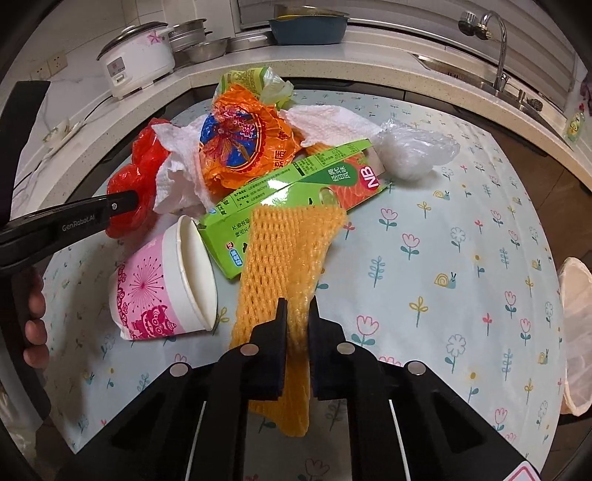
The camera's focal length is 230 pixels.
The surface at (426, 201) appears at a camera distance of 19.0 centimeters.
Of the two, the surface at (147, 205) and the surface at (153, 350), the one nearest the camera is the surface at (153, 350).
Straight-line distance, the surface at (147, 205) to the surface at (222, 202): 9.4 centimeters.
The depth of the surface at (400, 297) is 14.3 centimeters.
